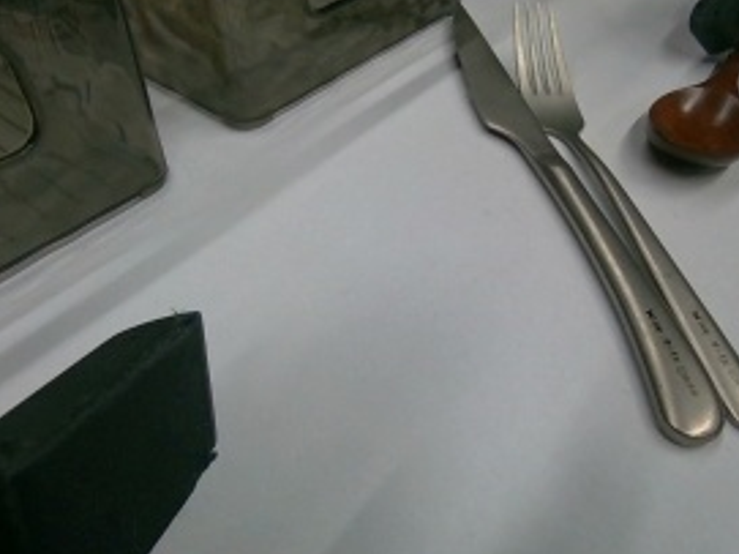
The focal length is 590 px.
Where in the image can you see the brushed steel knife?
(576, 200)

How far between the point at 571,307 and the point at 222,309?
0.101 meters

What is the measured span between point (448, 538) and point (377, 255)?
3.47 inches

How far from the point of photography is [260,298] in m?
0.174

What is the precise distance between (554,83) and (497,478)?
0.182 metres

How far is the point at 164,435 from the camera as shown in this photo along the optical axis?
0.078 m

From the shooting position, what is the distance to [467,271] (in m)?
0.181

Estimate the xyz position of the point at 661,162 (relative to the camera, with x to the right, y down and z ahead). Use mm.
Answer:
(114, -45, 221)

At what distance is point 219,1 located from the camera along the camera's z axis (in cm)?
19.4

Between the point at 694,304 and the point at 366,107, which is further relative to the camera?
the point at 366,107

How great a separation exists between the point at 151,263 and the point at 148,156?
0.036 metres

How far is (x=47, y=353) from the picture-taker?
161 millimetres

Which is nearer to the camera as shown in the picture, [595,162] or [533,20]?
[595,162]

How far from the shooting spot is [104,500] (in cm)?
6.7

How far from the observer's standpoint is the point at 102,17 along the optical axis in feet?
0.536

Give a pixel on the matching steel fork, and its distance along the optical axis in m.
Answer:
[628,225], 0.190 m

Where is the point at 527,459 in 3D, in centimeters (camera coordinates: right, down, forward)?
(3.8, 4.4, 13.9)

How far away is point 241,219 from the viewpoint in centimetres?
19.6

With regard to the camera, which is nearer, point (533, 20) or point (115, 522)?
point (115, 522)
